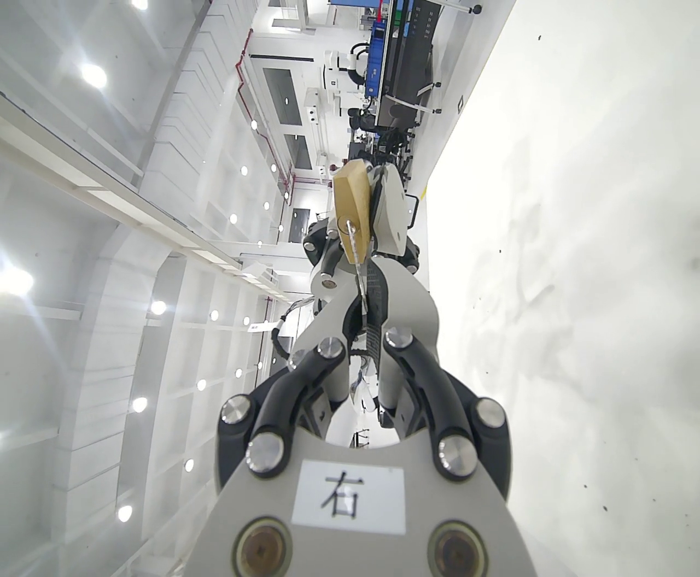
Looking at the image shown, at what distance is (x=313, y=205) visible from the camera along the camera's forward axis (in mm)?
6720

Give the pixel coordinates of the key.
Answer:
(359, 252)

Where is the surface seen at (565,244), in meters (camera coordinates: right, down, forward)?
(0.178, -0.028, 0.227)

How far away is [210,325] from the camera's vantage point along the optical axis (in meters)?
4.89

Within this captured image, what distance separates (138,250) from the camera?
131.53 inches

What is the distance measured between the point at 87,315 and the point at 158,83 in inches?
135.44

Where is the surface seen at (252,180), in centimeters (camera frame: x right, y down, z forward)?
(-257.3, -227.3, 605.2)

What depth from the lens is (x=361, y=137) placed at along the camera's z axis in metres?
5.00

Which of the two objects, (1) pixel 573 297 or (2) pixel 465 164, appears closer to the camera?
(1) pixel 573 297

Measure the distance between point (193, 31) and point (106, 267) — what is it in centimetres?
408.1

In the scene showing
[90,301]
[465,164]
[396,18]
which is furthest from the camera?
[90,301]

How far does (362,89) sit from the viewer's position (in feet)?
12.35

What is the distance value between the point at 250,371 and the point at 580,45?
285.61 inches

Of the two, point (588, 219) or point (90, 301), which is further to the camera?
point (90, 301)

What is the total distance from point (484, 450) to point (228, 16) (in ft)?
21.52

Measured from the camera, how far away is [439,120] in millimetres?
3068

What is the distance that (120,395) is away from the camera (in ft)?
10.17

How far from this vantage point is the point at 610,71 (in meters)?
0.18
